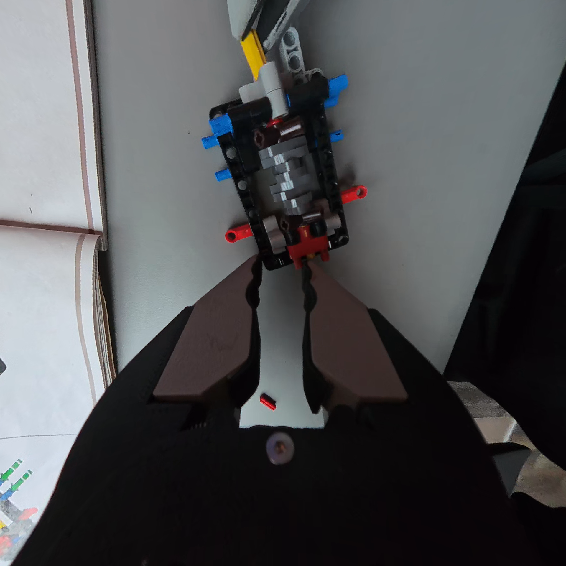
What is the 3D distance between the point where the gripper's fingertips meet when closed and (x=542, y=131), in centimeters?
22.9

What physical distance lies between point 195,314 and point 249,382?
35 millimetres

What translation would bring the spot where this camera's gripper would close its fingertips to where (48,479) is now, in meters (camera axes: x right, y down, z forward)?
(-0.152, 0.142, 0.002)

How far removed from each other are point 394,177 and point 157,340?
0.17 metres

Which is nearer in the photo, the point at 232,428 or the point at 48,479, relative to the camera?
the point at 232,428

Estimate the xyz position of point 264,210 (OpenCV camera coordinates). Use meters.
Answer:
(-0.011, -0.045, 0.147)

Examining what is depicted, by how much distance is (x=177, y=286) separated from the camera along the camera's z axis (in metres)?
0.15

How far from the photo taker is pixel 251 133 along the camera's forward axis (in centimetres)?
11.6

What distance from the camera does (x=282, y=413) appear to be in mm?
191

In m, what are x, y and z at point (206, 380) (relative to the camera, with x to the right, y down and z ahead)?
(-0.022, 0.027, 0.067)

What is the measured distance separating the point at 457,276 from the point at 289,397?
17.1 cm

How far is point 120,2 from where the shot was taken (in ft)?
0.35

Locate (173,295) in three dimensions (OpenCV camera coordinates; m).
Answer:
(-0.068, 0.008, 0.147)

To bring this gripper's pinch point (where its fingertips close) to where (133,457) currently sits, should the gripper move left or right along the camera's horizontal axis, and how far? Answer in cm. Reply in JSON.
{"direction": "left", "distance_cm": 3.2}

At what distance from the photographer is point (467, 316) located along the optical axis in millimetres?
227

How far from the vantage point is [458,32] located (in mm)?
147

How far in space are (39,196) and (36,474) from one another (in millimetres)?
172

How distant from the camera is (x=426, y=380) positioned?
0.07 meters

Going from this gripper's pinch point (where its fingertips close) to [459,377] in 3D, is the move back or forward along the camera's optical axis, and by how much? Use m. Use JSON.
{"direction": "forward", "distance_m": 0.113}

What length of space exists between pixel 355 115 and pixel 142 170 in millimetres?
129

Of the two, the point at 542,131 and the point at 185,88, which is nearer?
the point at 185,88

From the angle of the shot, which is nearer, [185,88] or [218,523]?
[218,523]

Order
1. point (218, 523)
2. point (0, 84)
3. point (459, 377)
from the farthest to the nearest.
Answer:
point (459, 377) → point (0, 84) → point (218, 523)

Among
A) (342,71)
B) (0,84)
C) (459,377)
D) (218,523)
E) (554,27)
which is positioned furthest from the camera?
(459,377)

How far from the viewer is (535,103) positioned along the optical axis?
6.84 inches

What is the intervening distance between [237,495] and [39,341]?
5.79 inches

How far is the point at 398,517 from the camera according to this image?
0.04 m
